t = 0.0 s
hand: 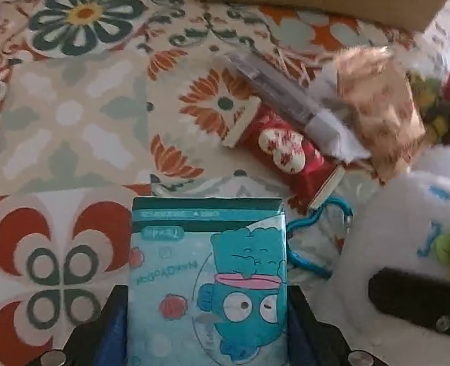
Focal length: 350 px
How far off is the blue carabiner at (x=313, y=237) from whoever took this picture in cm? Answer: 17.6
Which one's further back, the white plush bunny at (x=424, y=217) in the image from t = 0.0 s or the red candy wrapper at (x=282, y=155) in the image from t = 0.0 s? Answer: red candy wrapper
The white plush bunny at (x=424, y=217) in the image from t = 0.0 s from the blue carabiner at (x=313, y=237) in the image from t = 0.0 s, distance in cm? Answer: 6.2
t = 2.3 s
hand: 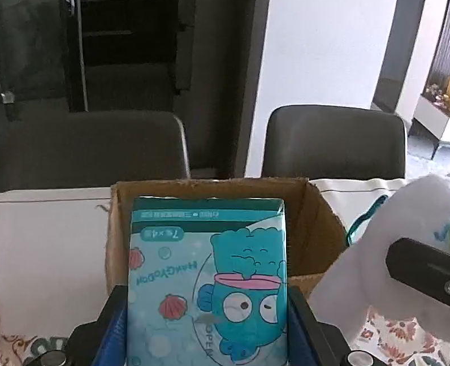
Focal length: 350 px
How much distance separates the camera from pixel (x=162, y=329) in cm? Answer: 9.7
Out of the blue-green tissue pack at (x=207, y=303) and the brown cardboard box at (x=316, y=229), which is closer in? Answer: blue-green tissue pack
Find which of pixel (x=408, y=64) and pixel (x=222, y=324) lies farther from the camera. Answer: pixel (x=408, y=64)
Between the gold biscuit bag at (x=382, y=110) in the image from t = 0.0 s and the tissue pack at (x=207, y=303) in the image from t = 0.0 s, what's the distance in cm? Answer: 15.3
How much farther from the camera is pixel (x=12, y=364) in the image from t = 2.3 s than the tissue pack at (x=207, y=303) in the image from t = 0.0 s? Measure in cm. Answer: 21.6
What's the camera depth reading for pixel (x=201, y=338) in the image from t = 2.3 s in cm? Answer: 9.6
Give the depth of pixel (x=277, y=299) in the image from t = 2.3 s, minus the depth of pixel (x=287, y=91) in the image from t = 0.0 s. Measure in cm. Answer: -9.2
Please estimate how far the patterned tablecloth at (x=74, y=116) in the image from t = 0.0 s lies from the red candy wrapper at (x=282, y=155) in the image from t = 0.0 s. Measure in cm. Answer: 11.9
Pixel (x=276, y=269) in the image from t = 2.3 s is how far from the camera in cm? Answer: 10.7
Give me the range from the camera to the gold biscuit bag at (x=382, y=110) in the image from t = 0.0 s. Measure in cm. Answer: 18.8
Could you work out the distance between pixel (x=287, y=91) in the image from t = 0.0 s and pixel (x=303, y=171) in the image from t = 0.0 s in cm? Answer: 5.2
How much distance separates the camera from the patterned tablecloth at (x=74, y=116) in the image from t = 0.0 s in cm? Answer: 18.6
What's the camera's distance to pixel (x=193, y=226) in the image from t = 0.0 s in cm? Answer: 10.8
